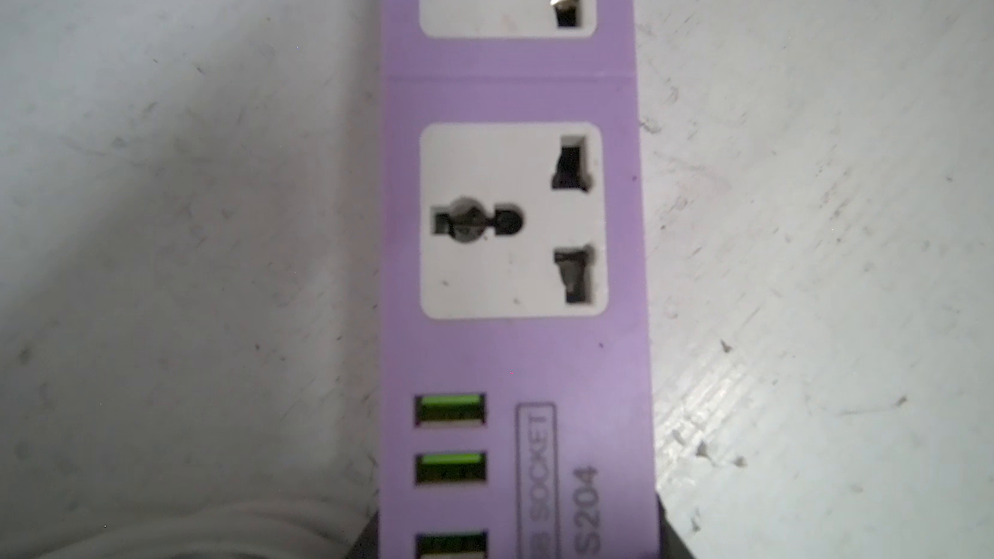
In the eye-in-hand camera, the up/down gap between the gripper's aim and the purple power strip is 3.1 centimeters up.
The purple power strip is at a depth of 7.2 centimeters.
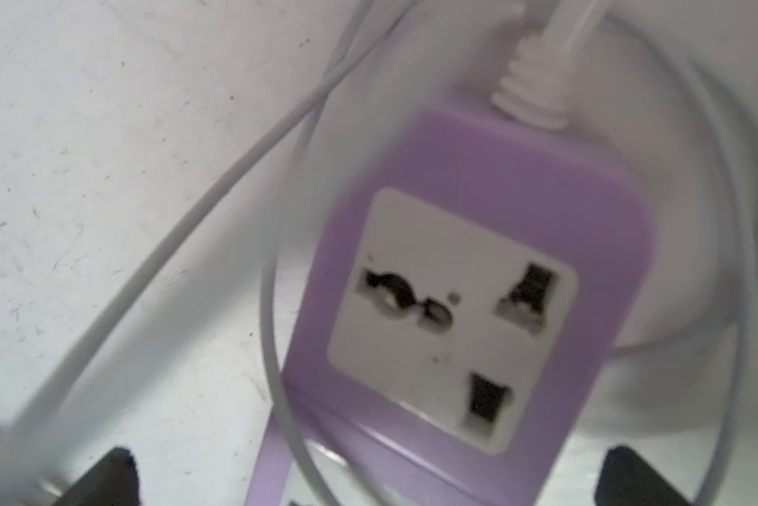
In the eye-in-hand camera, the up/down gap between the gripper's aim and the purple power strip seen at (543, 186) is 5.2 centimeters up.
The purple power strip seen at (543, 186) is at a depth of 7.8 centimeters.
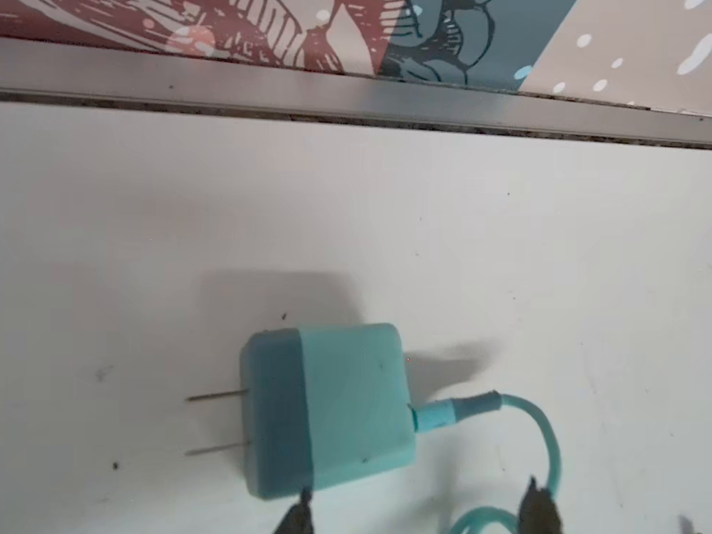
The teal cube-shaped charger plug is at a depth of 13.4 centimeters.
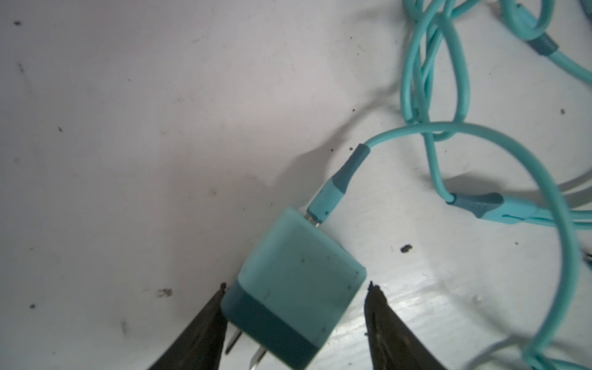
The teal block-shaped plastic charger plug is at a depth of 7.5 centimeters.
